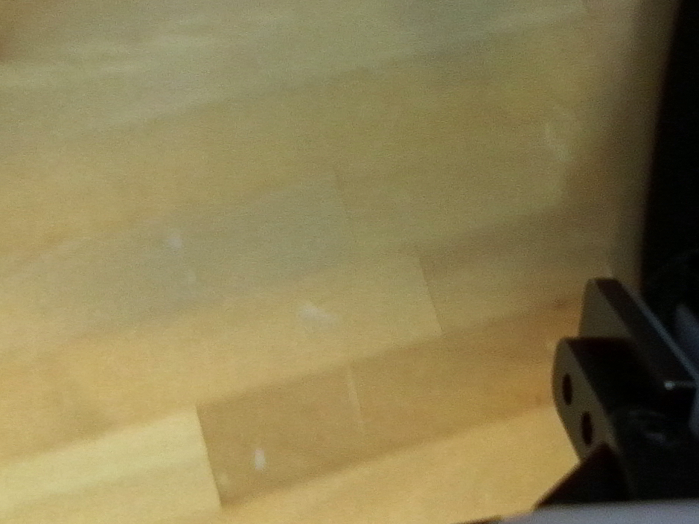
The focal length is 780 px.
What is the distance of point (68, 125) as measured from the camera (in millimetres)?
227

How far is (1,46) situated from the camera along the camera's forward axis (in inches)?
9.01

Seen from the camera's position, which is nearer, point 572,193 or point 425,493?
point 425,493

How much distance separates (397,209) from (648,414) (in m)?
0.126

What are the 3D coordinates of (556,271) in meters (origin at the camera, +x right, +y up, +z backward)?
(0.062, -0.003, -0.238)

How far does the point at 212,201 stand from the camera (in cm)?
22.9

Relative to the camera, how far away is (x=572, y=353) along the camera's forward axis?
0.144 m

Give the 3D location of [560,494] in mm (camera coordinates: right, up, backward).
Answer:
(30, -33, -111)

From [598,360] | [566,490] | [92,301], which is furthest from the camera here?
[92,301]

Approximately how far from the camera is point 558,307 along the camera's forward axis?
0.775ft

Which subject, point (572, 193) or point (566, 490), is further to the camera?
point (572, 193)

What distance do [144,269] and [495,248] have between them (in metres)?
0.104

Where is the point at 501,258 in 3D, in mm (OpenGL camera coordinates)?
(46, 1, -237)

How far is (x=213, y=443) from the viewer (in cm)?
21.6

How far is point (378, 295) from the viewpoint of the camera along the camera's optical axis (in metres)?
0.230

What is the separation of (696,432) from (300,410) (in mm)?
119

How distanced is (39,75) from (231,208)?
69 millimetres

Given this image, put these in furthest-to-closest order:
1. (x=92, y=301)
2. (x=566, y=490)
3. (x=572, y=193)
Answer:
(x=572, y=193)
(x=92, y=301)
(x=566, y=490)

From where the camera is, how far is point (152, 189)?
22.7 centimetres

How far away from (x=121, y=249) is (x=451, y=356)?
10.0 centimetres

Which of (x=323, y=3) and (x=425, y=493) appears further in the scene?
(x=323, y=3)

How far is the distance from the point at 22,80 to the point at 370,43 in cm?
10.5

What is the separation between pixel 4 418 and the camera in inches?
8.27
